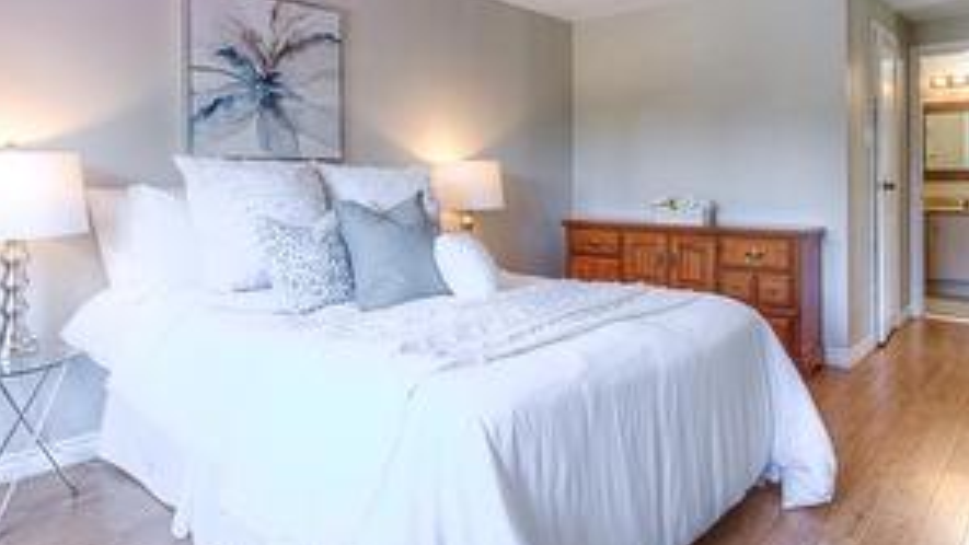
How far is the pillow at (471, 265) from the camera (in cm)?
249.2
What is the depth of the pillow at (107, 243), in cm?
262.7
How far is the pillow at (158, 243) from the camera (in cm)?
259.8
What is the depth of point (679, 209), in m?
4.39
